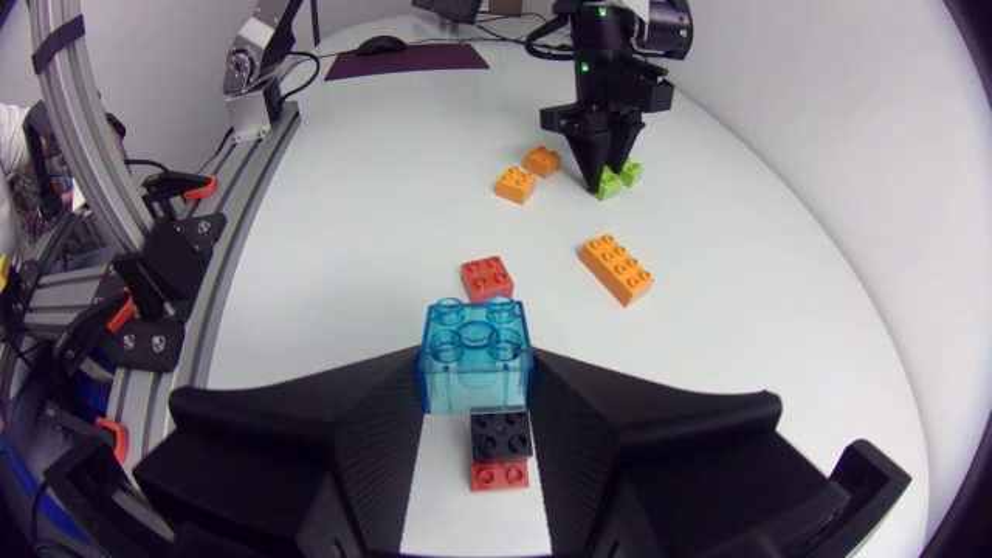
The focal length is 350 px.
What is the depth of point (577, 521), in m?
0.054
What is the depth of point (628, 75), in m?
0.271
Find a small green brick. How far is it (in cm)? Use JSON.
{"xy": [631, 171], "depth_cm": 38.9}
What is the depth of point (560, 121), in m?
0.299
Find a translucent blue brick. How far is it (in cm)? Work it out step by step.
Position in the image: (476, 357)
Endpoints: (418, 356), (530, 353)
Apparent size = sqrt((530 - 418)^2 + (356 - 353)^2) = 112 px
Real size ≈ 3.2 cm
Distance = focal length * real size / apparent size = 350 * 3.2 / 112 = 10.0 cm
